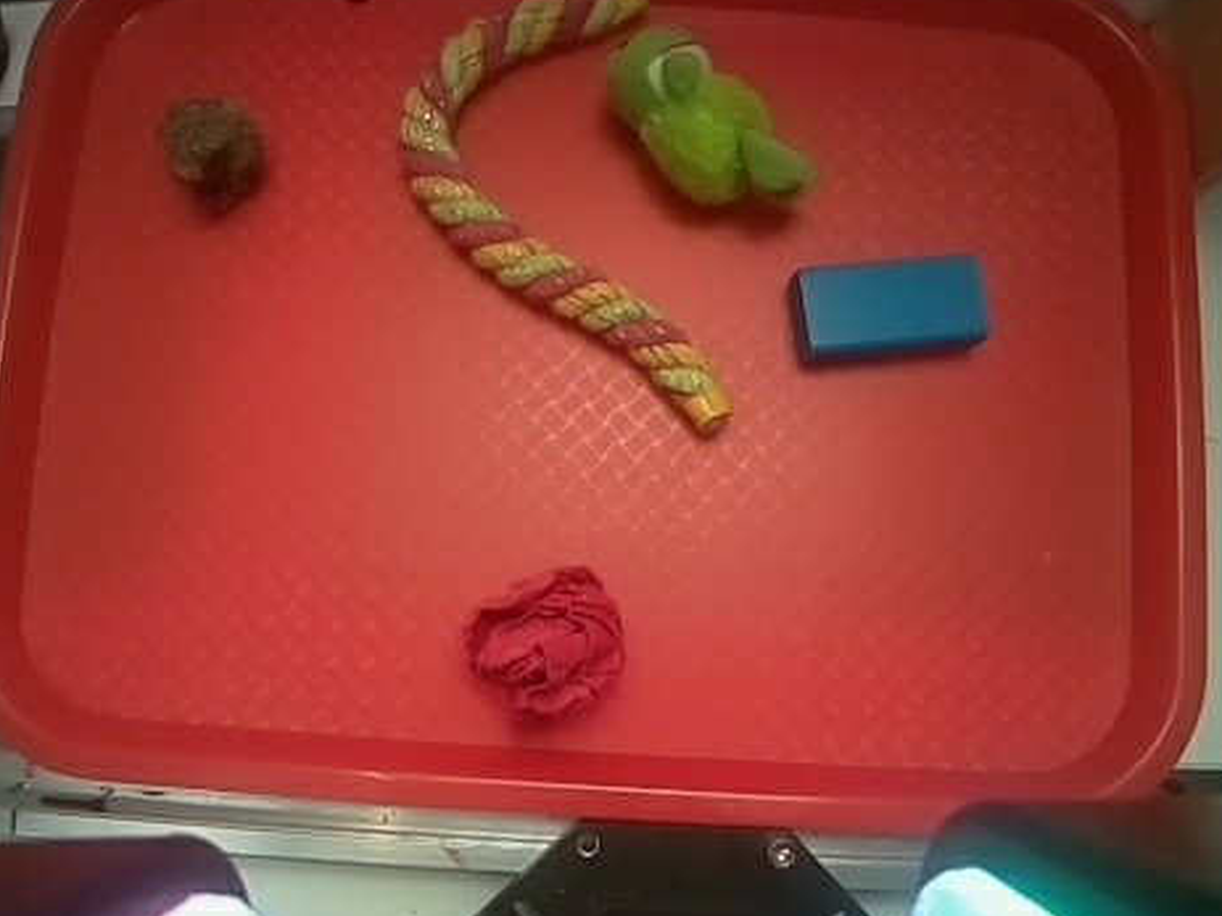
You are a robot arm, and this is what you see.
To fit around the dark red foil ball, the fingers should spread 1.7 inches.
The camera sees the rock at a depth of 11.0 inches.
The real-world width of the blue block is close to 1.3 inches.
Width-wise, the rock comes in at 1.2 inches.
From the viewpoint of this photo, the tray is 11.0 inches away.
End to end, the blue block spans about 2.5 inches.
